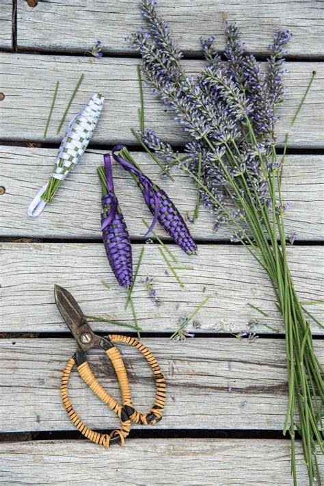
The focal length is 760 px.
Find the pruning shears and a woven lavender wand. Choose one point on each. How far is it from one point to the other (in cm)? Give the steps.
Pruning shears: pixel (92, 381), depth ≈ 81.6 cm
Woven lavender wand: pixel (115, 228), depth ≈ 81.7 cm
Difference in the image plane ≈ 16.6 cm
Depth difference = 81.7 - 81.6 = 0.1 cm
Total distance = √(difference in the image plane² + depth difference²) = √(16.6² + 0.1²) = 16.6 cm
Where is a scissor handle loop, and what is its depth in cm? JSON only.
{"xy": [157, 376], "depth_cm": 83.2}
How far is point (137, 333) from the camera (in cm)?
85.0
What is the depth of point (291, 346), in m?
0.812
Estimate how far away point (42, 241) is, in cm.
86.6
